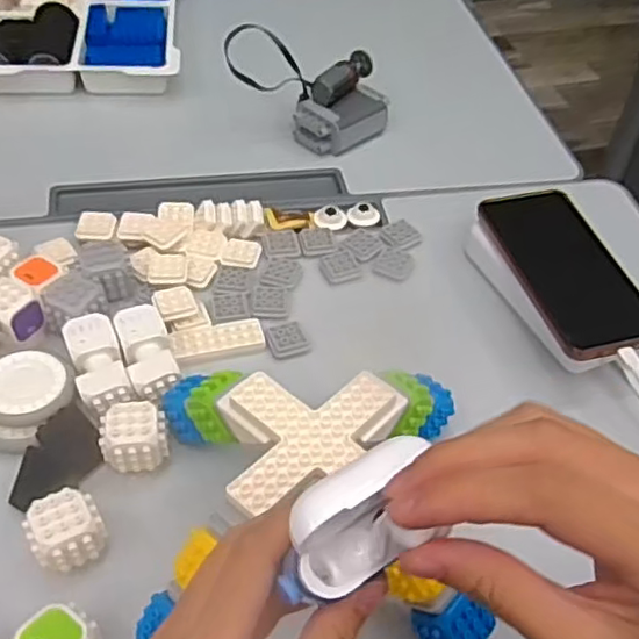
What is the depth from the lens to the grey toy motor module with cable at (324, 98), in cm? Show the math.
Edge pixels: (225, 63), (386, 101)
True span across the view: about 14.9 cm
Apparent span = sqrt((386 - 225)^2 + (101 - 63)^2) = 165 px
Focal length: about 740 px
Depth = focal length * true span / apparent span = 740 * 14.9 / 165 = 66.8 cm
